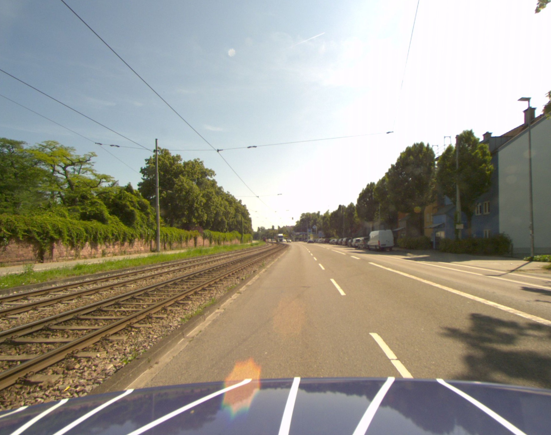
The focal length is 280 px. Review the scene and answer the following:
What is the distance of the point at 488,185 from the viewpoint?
73.7ft

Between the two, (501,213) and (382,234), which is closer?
(501,213)

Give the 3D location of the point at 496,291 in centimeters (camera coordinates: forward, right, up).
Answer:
(767, 663, -221)

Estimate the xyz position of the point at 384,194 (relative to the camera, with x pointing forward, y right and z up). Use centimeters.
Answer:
(4454, 1792, 366)

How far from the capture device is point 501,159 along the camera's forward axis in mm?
23599

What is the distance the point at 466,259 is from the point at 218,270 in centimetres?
1778

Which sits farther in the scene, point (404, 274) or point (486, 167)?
point (486, 167)

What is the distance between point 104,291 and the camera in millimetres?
9149

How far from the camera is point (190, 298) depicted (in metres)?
8.12

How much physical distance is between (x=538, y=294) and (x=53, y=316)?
12576 mm

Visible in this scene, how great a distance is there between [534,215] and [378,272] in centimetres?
2133

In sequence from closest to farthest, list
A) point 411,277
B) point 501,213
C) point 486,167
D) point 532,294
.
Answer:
point 532,294, point 411,277, point 486,167, point 501,213

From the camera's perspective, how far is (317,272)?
12896 mm

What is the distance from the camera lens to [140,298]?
8.31m

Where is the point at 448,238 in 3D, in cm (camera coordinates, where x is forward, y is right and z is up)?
(2502, 1648, -202)

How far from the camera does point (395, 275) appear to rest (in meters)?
11.0

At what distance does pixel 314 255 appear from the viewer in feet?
83.7

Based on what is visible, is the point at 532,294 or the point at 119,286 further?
the point at 119,286

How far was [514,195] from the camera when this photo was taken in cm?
2322

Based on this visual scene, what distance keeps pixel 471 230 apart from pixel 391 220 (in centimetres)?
2155

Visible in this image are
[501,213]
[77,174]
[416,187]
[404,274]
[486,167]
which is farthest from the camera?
[77,174]

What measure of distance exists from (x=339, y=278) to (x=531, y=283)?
6858 mm

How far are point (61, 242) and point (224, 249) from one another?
17.8 metres
